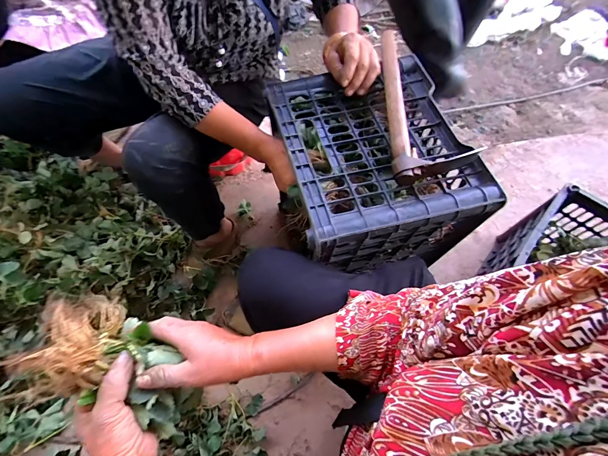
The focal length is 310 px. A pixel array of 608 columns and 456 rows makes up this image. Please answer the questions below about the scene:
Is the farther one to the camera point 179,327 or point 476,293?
point 179,327

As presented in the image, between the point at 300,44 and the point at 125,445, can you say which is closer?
the point at 125,445

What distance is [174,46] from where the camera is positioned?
1.651 ft

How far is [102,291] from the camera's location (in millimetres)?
743

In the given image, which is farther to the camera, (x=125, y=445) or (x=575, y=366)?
(x=125, y=445)

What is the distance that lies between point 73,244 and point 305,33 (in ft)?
4.304

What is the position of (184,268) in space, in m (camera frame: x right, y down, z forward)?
(-0.325, 0.110, 0.834)

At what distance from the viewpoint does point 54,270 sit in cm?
73.7

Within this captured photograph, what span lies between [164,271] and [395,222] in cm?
65.8

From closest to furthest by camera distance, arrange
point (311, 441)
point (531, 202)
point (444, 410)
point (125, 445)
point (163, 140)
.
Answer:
point (444, 410) → point (125, 445) → point (163, 140) → point (311, 441) → point (531, 202)

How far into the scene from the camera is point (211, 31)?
21.16 inches

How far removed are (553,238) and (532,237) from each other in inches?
7.09

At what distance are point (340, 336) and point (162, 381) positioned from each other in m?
0.199

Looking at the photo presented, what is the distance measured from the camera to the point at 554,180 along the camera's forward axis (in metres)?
1.006

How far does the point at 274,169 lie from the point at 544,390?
44.2 centimetres

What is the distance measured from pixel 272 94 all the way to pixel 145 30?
0.207 m

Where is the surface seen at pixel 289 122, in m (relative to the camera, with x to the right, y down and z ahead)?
(-0.025, -0.176, 0.516)

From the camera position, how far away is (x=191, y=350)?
338mm

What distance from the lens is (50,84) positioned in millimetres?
616

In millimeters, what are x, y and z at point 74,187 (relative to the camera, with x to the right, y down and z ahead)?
(-666, -119, 891)

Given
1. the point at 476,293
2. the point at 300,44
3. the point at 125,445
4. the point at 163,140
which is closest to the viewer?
the point at 476,293

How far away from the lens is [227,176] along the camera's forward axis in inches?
40.96

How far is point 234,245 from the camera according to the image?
2.952 feet
